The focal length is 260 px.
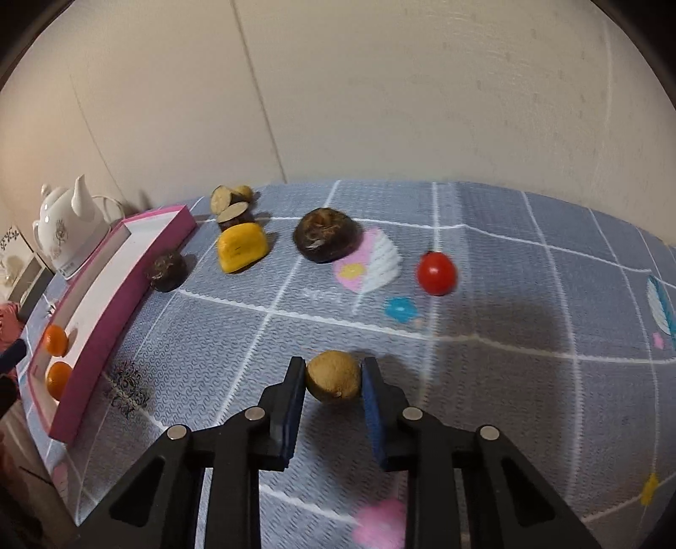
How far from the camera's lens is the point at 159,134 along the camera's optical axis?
27.1 centimetres

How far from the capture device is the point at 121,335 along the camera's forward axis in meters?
0.19

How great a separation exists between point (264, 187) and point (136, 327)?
0.22 metres

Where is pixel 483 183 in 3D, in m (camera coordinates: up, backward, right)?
(0.122, -0.236, 0.167)

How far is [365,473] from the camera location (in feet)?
0.34

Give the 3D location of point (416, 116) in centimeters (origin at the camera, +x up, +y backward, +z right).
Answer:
(17.7, -20.6, 8.4)

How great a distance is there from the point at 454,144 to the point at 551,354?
0.713ft

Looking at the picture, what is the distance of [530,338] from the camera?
12.5 cm

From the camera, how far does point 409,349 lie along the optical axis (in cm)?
14.1

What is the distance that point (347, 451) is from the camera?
0.11 meters

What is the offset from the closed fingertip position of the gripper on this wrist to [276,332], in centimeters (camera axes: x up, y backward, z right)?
(1.2, -3.4, -3.7)

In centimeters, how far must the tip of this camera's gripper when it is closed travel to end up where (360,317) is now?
4.0

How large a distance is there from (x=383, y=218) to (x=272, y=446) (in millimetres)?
200

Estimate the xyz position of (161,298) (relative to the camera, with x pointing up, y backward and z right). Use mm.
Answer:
(-4, -206, -160)

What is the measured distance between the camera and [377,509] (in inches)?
3.52

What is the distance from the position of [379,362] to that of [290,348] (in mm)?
54

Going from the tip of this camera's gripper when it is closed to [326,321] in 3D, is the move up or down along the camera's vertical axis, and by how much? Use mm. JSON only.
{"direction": "up", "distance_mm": 20}

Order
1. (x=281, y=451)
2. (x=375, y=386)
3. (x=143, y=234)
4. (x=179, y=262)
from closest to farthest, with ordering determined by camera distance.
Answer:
(x=281, y=451), (x=375, y=386), (x=179, y=262), (x=143, y=234)

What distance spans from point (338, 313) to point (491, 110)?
0.24 m

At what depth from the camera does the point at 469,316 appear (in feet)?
0.47

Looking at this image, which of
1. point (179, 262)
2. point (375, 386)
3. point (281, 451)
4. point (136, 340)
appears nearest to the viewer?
point (281, 451)

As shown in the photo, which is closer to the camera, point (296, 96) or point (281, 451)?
point (281, 451)

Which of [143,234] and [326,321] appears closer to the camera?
[326,321]

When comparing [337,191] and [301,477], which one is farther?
[337,191]

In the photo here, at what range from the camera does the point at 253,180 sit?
31.8 cm

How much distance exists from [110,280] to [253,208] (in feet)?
0.74

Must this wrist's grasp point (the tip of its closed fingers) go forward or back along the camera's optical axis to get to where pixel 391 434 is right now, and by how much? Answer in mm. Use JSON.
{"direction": "back", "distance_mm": 58}
